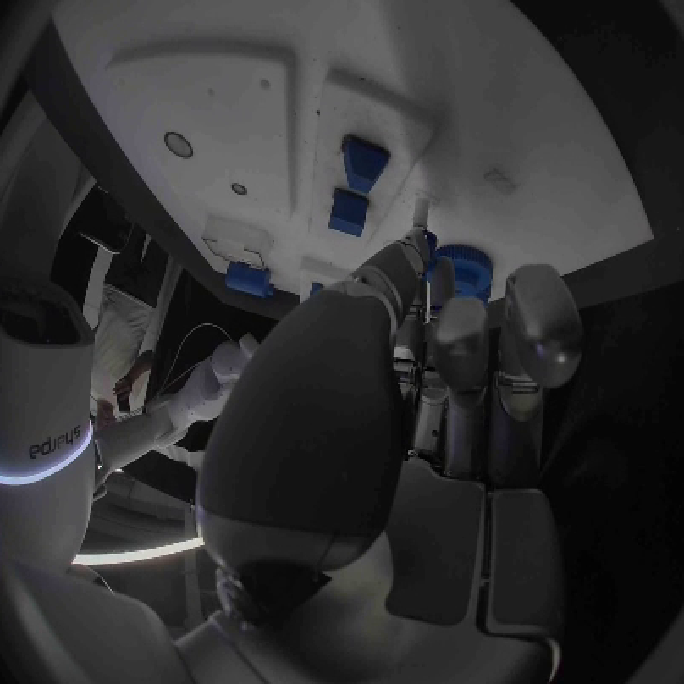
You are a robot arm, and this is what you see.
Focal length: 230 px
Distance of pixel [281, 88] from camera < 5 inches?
Yes

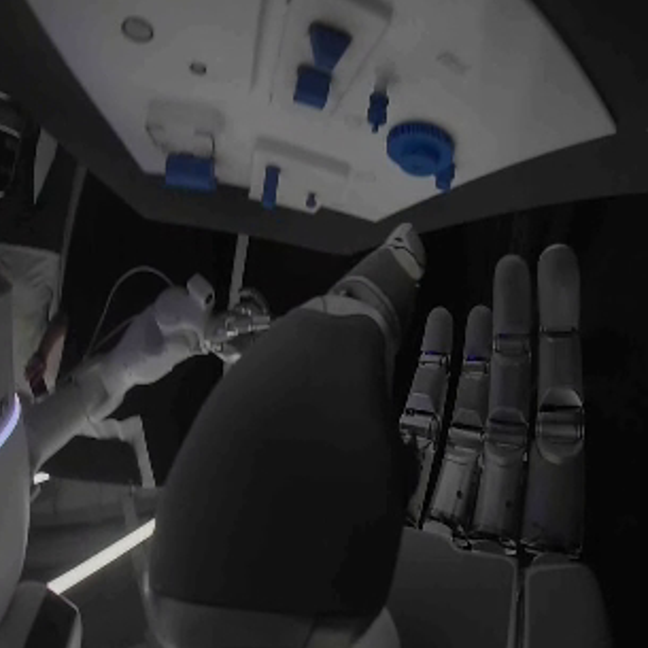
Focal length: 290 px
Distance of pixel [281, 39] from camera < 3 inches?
No

